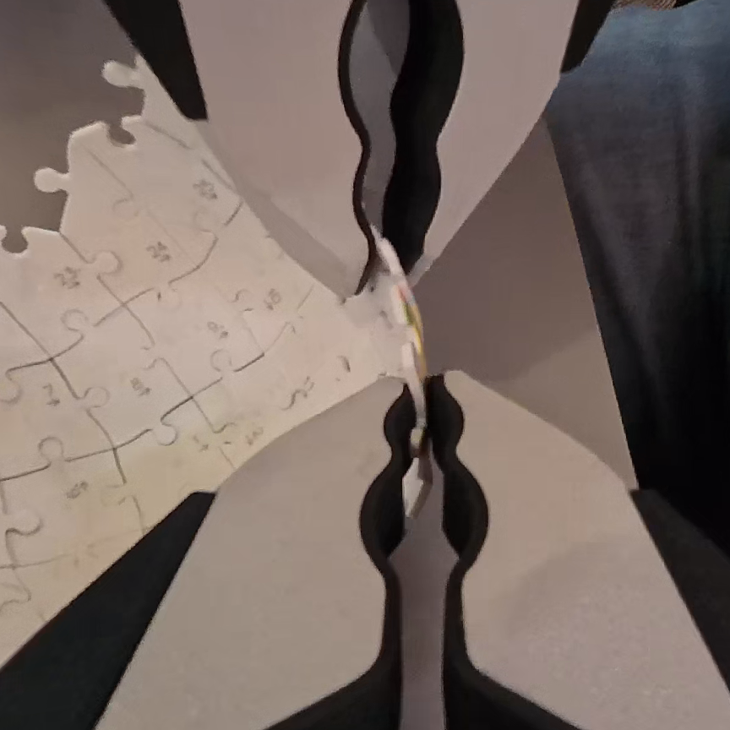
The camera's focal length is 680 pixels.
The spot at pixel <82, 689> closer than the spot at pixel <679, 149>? yes
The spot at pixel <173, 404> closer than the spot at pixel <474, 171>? no
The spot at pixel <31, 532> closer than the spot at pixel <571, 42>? no
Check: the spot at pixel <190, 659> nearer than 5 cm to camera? no
